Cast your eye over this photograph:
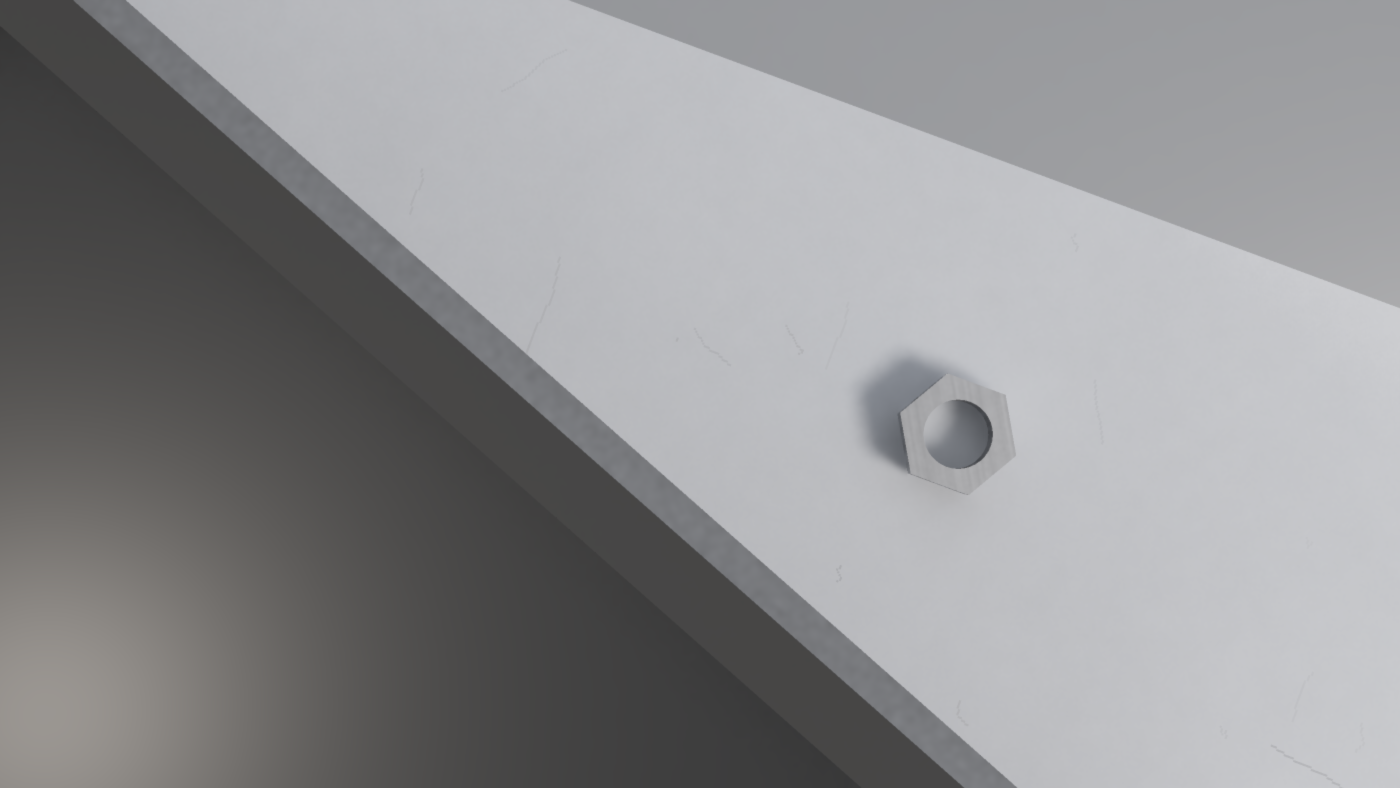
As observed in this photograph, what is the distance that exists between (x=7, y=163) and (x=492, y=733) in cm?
11.4

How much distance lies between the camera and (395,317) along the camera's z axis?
0.295m

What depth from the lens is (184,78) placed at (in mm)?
351

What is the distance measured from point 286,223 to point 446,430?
0.168 meters

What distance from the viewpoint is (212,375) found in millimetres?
462

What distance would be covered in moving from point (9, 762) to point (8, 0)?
0.194m

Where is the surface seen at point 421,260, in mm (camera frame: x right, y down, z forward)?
(-43, -20, 465)

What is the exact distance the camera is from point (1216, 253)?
46.4cm

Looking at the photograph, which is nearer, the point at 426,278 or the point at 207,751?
the point at 426,278

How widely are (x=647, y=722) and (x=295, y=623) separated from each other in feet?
0.182

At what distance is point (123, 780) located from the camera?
0.461 metres

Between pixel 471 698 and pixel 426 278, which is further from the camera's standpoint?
pixel 471 698

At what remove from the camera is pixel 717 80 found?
18.32 inches

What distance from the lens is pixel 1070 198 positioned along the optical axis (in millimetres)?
464

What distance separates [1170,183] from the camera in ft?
4.350

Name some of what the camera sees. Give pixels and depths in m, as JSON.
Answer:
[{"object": "nut", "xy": [993, 418], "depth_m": 0.455}]

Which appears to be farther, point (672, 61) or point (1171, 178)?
point (1171, 178)

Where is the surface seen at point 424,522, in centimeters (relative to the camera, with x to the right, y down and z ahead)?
(-4.2, 2.0, 46.1)
